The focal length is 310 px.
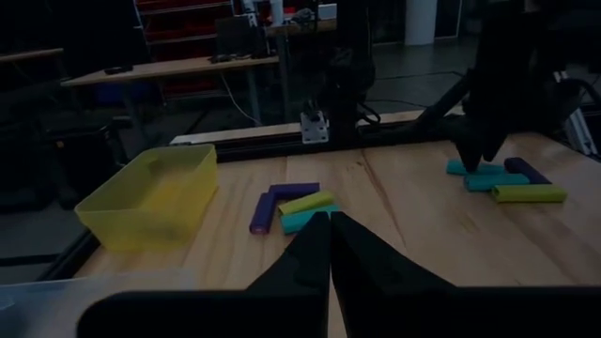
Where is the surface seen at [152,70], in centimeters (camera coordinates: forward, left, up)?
(261.8, 129.9, 87.6)

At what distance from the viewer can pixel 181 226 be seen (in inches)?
14.95

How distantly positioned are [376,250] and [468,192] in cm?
40.8

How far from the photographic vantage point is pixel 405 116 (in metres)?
0.703

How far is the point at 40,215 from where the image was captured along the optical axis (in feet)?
6.984

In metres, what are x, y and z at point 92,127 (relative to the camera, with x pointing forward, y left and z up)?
(2.135, 1.488, 0.317)

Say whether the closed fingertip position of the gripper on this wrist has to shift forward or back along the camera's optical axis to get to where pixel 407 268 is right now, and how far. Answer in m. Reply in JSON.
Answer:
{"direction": "back", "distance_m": 0.044}

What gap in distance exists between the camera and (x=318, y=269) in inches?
2.56

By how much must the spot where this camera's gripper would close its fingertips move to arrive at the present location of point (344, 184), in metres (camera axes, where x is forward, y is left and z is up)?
(0.367, -0.055, -0.001)

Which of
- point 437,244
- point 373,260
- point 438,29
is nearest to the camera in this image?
point 373,260

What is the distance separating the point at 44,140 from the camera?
205.7cm

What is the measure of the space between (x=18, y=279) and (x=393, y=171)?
2042 millimetres

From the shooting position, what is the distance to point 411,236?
0.359 meters

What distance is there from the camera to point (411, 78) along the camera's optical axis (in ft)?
12.760

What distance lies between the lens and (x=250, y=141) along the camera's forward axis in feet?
2.090

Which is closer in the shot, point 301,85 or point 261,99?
point 301,85

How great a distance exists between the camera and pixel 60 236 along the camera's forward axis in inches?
74.25

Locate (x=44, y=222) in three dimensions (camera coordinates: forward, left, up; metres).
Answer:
(2.048, 1.756, -0.341)

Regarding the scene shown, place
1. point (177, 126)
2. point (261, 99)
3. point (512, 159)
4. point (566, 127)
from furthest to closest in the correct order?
point (177, 126) → point (261, 99) → point (566, 127) → point (512, 159)

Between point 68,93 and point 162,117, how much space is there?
951 mm

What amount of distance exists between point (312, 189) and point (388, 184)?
0.118 meters

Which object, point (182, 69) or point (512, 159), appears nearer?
point (512, 159)

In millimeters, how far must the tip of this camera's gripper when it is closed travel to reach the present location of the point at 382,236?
275

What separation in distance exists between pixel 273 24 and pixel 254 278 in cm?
240.6

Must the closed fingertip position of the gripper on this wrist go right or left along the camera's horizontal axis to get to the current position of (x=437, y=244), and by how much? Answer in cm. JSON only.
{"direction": "right", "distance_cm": 14.2}

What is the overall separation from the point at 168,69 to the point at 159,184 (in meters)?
2.346
